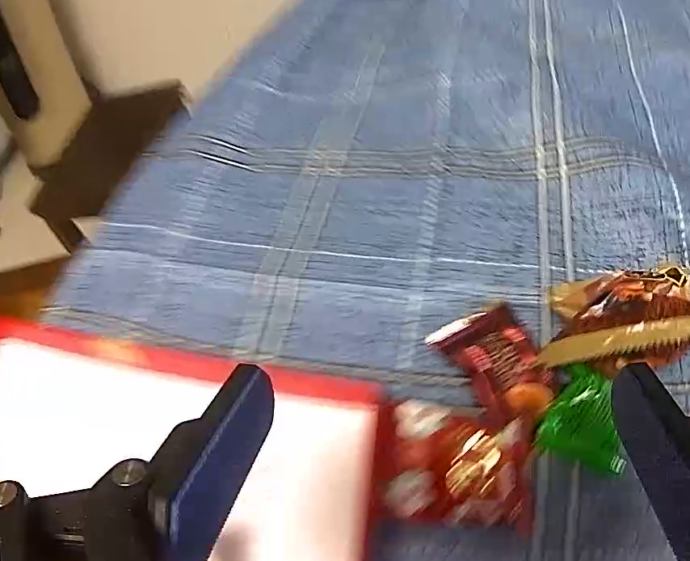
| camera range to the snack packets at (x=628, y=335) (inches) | 7.0 |
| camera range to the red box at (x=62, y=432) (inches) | 8.9 |
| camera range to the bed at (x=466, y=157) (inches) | 12.0 |
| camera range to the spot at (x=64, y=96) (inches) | 62.9 |
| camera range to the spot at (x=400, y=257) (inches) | 10.8 |
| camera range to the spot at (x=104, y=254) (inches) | 12.0 |
